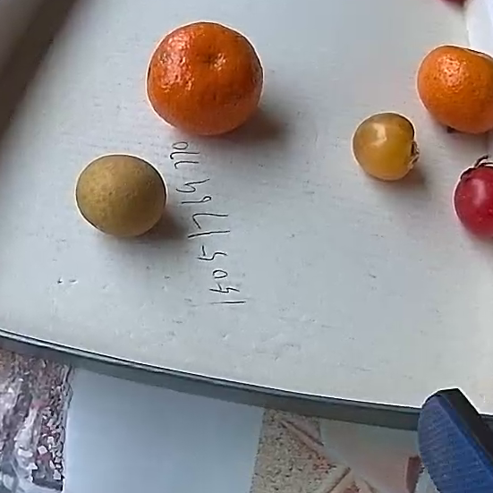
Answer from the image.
est. distance the tan round fruit at (117,192) to the red tomato at (485,197) (metres): 0.12
object width the large orange mandarin at (207,75) (metres): 0.04
the tan round fruit at (117,192) physical width (metres): 0.03
